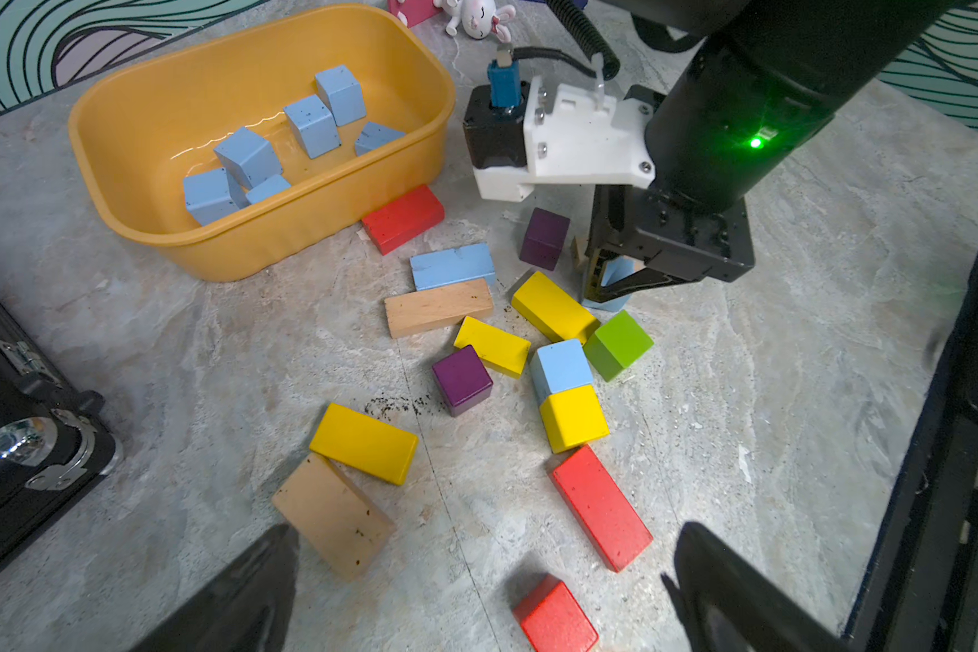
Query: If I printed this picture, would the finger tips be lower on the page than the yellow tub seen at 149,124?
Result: Yep.
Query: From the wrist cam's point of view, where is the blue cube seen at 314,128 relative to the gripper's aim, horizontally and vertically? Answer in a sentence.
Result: To aim the arm at the blue cube seen at 314,128, jog it 14.3 centimetres to the left and 7.8 centimetres up.
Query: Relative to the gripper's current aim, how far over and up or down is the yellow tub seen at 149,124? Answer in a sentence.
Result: Depth aside, aligning with the yellow tub needs a move of 26.2 centimetres to the left and 8.2 centimetres up.
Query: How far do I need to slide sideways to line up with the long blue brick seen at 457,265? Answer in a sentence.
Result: Taken left-right from the claw, the long blue brick seen at 457,265 is located 2.2 centimetres to the left.
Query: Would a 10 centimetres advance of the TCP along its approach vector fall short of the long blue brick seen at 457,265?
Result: yep
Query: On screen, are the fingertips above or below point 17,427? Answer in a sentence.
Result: In the image, the fingertips are below point 17,427.
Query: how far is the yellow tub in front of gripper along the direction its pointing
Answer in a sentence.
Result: In the pointing direction, the distance still to close between the jaws and the yellow tub is 26.6 centimetres.
